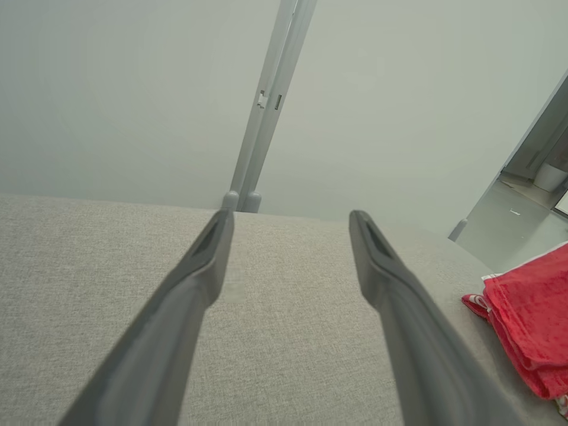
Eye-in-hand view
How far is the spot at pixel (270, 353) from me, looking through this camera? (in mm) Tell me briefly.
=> About 243 mm from the camera.
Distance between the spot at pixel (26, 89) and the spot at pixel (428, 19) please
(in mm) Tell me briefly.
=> Straight line: 875 mm.
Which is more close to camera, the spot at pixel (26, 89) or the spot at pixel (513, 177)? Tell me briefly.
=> The spot at pixel (26, 89) is in front.
